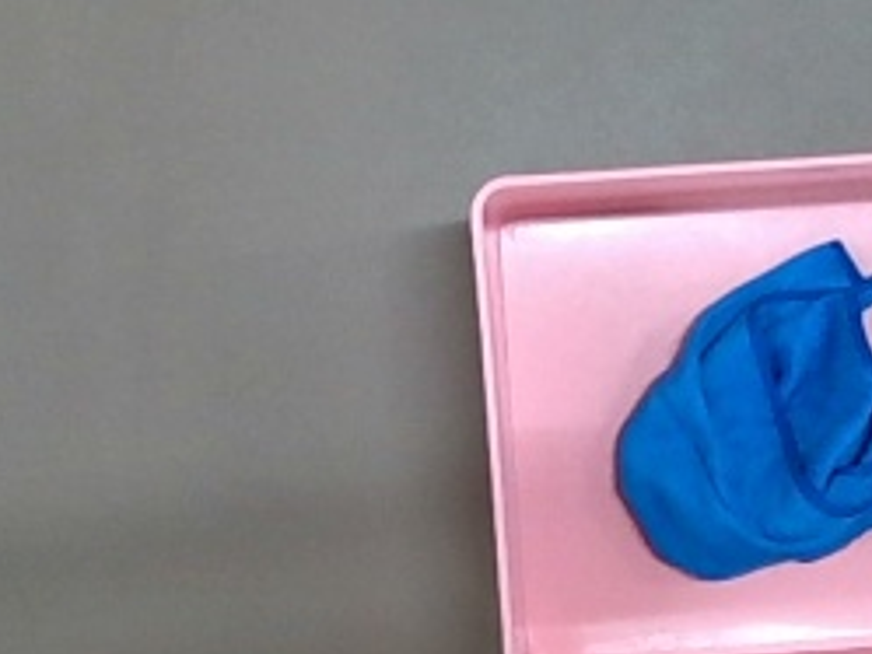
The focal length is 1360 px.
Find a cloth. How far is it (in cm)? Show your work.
Location: (768, 449)
Edges: (757, 277), (858, 534)
Size in the image = √((858 − 757)² + (534 − 277)²) = 276 px
True size ≈ 12.6 cm
Distance from the camera = focal length × true size / size in the image = 1360 × 12.6 / 276 = 62.1 cm
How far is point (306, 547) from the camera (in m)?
0.65
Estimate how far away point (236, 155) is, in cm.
62.2
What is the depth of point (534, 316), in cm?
63.1
